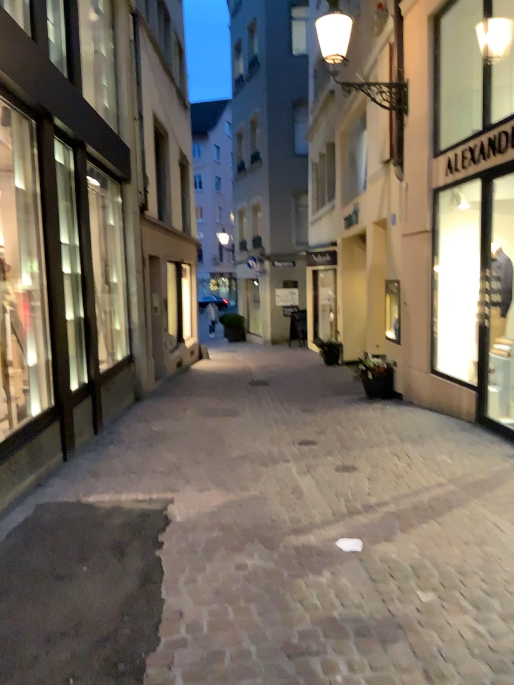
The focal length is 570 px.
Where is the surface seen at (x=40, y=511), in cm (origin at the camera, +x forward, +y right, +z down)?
(379, -144, 117)

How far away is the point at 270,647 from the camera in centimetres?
225

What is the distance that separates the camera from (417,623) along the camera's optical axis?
2395mm

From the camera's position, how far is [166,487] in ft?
14.1

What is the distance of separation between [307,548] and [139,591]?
94 cm

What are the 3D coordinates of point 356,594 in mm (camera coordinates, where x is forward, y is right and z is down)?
(2635, 463, 1198)

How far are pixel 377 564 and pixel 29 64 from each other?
401cm

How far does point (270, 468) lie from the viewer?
4.74 meters

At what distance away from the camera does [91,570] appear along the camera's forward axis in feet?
9.59

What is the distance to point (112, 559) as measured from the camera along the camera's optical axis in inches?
120

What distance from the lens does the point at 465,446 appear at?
16.2 ft

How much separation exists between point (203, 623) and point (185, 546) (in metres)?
0.81

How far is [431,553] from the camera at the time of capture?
305cm

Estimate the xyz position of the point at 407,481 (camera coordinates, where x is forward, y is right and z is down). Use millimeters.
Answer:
(4211, 1116, 1084)

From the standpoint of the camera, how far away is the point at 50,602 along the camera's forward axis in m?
2.61
